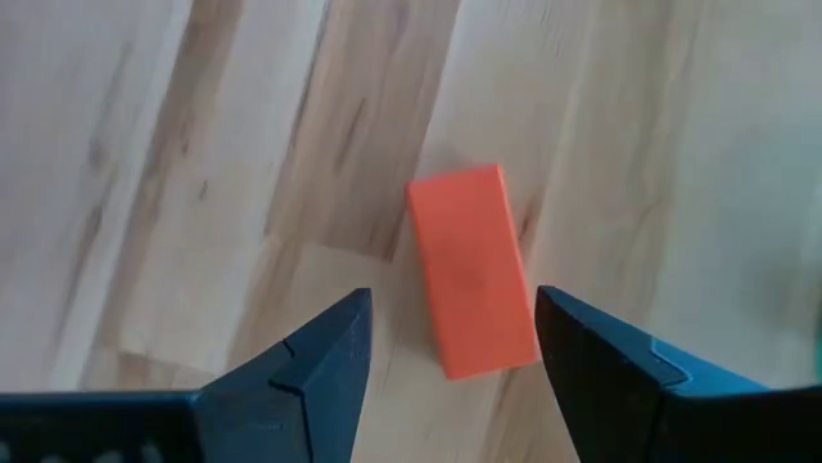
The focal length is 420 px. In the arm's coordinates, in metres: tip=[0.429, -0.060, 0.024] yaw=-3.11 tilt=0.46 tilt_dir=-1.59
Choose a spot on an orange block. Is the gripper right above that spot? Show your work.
Orange block: at (466, 233)
Spot straight below the gripper: (452, 299)
Gap right in the image ≈ 0.005 m
Gap up in the image ≈ 0.020 m
Image right, in the arm's axes = (cos(yaw), sin(yaw)) = (cos(-3.11), sin(-3.11)) = (-1.000, -0.032)
Image up, in the arm's axes = (-sin(yaw), cos(yaw)) = (0.032, -1.000)
Move = gap right · image right + gap up · image up = 0.005 · (-1.000, -0.032) + 0.020 · (0.032, -1.000) = (-0.004, -0.020) m
Target = tip + move = (0.429, -0.060) + (-0.004, -0.020) = (0.425, -0.080) m
Distance to move = √((-0.004)² + (-0.020)²) = 0.02040 m
Lined up (within 0.02 m)? 0.02040 ≥ 0.02, so no
